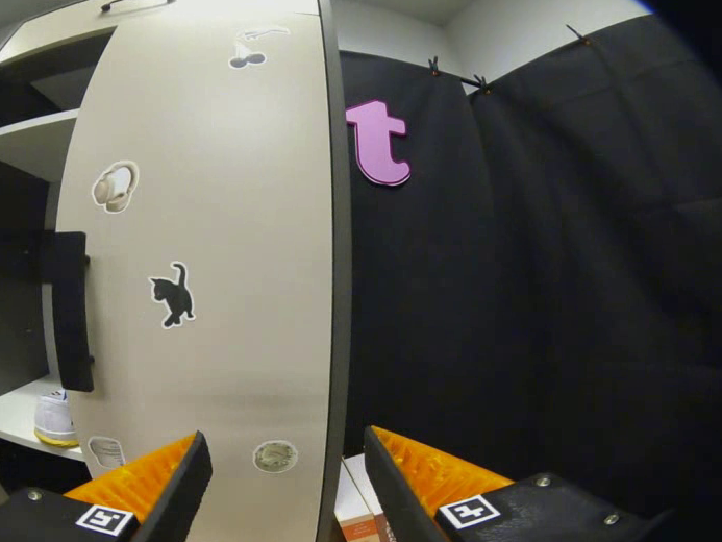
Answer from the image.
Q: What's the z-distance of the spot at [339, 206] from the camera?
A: That's 30.8 cm.
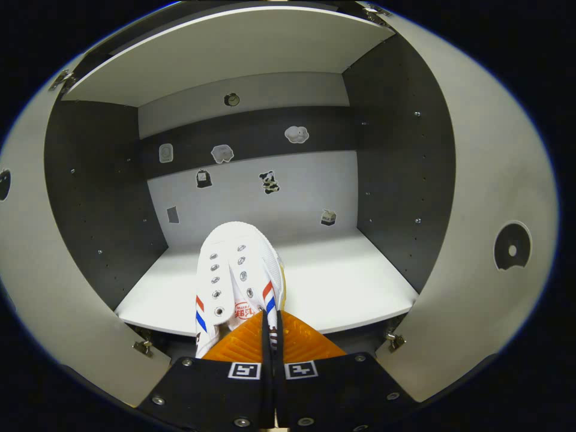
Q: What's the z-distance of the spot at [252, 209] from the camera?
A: That's 44.0 cm.
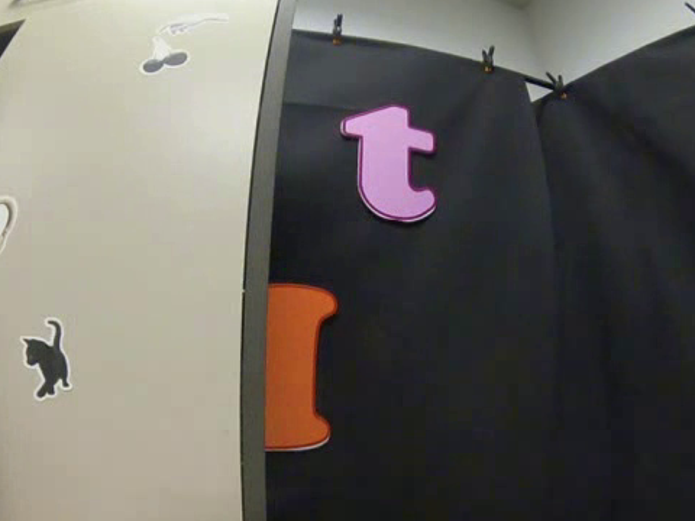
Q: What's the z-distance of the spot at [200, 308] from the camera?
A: That's 30.8 cm.
